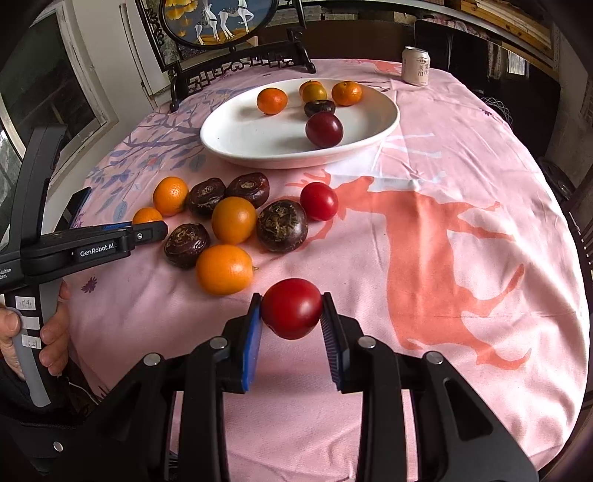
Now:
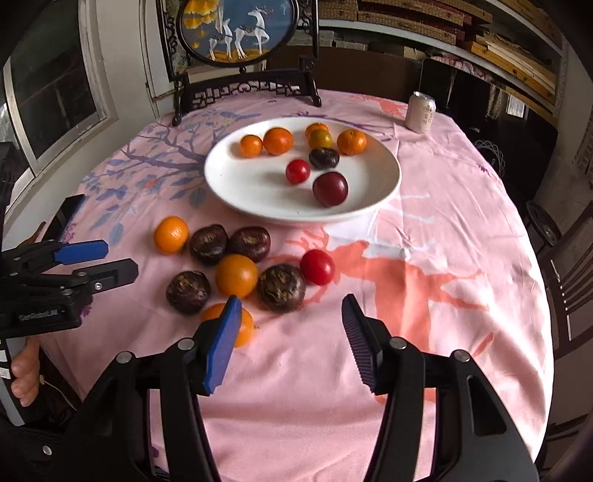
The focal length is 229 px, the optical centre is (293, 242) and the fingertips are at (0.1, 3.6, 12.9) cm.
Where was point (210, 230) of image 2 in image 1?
[207, 183]
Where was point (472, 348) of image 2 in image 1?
[503, 283]
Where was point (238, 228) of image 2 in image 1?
[235, 177]
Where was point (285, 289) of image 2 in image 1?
[284, 223]
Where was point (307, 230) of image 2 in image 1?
[307, 172]
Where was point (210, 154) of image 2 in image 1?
[206, 120]
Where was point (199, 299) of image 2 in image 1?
[197, 248]
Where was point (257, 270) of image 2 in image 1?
[255, 211]
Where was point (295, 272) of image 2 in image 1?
[294, 206]
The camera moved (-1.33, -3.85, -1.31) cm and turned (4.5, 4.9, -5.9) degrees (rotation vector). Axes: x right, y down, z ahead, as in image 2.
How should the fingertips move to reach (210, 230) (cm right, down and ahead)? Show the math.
In image 1: (207, 183)
Lens distortion: too large to triangulate
Depth ≈ 21.7 cm
Right of the camera ≈ -8.3 cm
Down from the camera ≈ -1.2 cm
From the fingertips = (right, down, depth) - fingertips = (-8.3, -1.2, 21.7) - (0.1, 3.6, 12.9) = (-8.4, -4.8, 8.8) cm
Between the fingers? no
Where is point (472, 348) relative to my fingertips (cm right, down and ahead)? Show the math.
In image 1: (503, 283)
Lens distortion: too large to triangulate
Depth ≈ 14.2 cm
Right of the camera ≈ 16.3 cm
Down from the camera ≈ 9.7 cm
From the fingertips = (right, down, depth) - fingertips = (16.3, 9.7, 14.2) - (0.1, 3.6, 12.9) = (16.2, 6.1, 1.3) cm
Between the fingers? no
